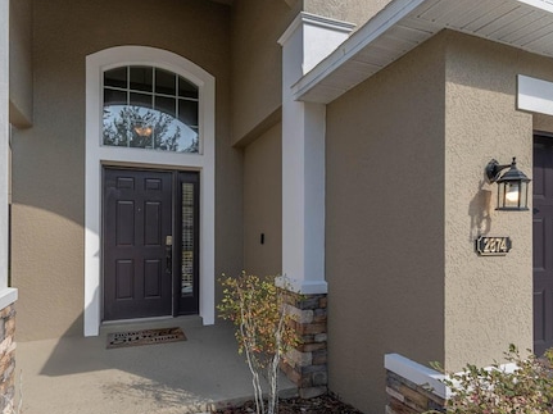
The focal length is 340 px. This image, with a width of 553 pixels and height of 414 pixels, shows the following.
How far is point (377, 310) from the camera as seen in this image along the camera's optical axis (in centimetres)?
274

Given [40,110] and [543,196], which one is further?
[40,110]

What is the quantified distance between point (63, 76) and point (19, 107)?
1047 mm

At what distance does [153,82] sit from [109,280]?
3.01 meters

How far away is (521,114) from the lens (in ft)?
8.51

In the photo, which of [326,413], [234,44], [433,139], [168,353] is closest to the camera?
[433,139]

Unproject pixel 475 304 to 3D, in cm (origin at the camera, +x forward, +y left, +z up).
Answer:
(231, -129, -65)

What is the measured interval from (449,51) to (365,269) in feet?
5.43

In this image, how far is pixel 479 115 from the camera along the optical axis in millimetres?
2436

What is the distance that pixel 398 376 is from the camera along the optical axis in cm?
244

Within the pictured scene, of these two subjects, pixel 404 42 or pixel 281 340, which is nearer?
pixel 404 42

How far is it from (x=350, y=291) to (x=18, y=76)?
4270 mm

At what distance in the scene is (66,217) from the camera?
14.6ft

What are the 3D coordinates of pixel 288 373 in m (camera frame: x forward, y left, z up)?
(3.41, -0.11, -1.71)

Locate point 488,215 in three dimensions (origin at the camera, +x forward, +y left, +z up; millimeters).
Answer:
(2415, -1409, -71)

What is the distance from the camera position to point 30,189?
4.32 meters

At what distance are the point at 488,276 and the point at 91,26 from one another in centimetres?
558

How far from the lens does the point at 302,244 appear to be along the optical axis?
3418mm

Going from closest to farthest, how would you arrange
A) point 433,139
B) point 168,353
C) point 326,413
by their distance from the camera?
point 433,139 < point 326,413 < point 168,353

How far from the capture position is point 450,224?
228 cm

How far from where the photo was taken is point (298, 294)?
3.31m

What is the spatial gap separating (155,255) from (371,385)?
11.5 feet

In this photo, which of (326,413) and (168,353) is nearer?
(326,413)
